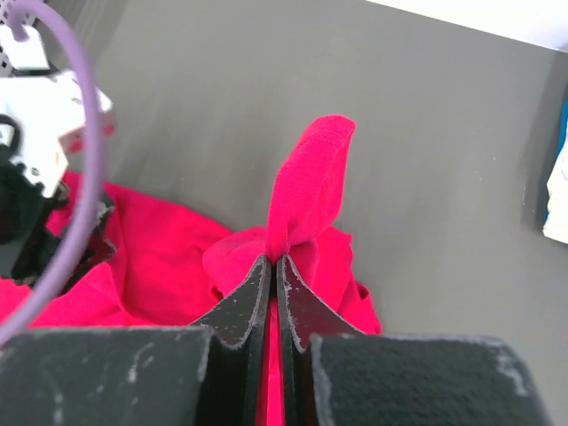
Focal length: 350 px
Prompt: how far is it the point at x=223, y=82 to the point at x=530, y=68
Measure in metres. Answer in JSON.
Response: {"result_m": 0.35}

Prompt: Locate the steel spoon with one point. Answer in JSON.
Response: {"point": null}

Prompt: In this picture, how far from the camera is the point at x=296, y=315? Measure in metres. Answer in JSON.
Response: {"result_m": 0.08}

